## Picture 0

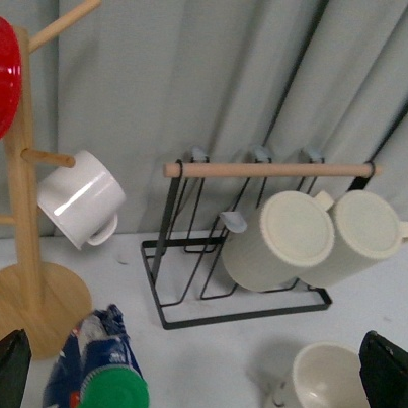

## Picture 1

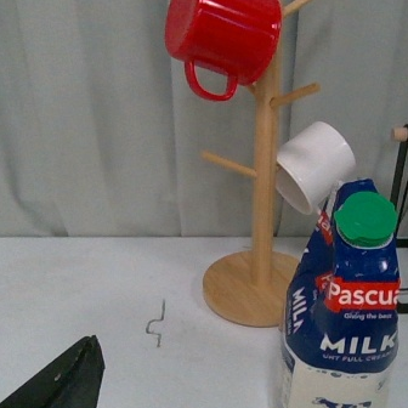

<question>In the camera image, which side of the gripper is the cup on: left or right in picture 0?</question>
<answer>left</answer>
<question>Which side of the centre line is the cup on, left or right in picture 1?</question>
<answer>right</answer>
